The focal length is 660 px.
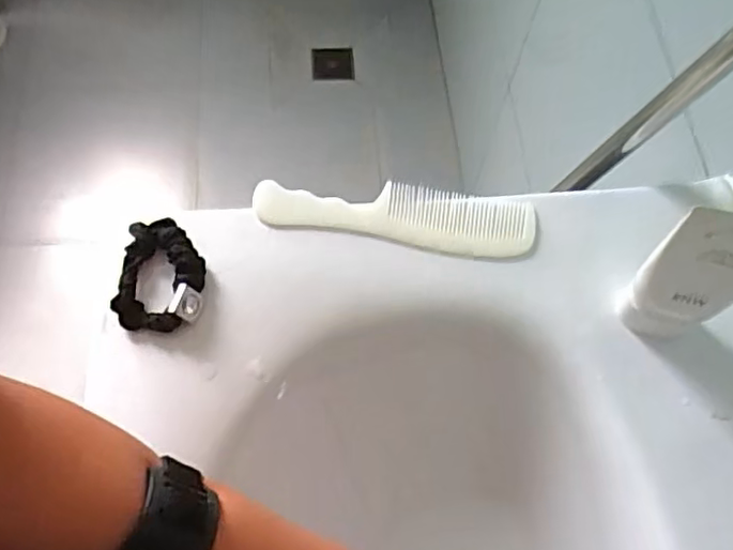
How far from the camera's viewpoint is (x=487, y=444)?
1.760ft

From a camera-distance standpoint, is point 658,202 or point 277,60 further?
point 277,60

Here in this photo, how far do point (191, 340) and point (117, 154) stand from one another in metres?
1.68

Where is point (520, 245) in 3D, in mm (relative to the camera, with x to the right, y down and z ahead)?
(117, -22, 500)

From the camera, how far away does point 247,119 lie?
6.149 ft

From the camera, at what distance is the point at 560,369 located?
19.78 inches

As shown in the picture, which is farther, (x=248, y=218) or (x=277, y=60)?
(x=277, y=60)

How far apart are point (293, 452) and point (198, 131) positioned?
155.1 cm

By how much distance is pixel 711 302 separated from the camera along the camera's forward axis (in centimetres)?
42.1

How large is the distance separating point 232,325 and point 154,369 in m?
0.06

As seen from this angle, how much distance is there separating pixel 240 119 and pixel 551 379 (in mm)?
1553

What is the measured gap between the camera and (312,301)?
19.25 inches

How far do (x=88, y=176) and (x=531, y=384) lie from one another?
1804 mm

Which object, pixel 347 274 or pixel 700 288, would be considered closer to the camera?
pixel 700 288

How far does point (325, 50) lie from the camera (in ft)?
5.55

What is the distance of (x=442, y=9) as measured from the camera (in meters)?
1.63

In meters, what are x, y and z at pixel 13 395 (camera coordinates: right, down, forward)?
(-0.148, 0.050, 0.276)

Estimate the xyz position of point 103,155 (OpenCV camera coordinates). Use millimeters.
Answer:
(-788, -357, 1970)

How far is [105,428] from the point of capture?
0.29m

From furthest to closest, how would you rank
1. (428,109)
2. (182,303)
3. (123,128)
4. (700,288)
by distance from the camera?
(123,128)
(428,109)
(182,303)
(700,288)

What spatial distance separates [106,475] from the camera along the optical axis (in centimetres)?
28.5

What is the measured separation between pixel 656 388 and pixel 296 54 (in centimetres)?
145.0

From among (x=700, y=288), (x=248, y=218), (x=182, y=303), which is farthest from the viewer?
(x=248, y=218)
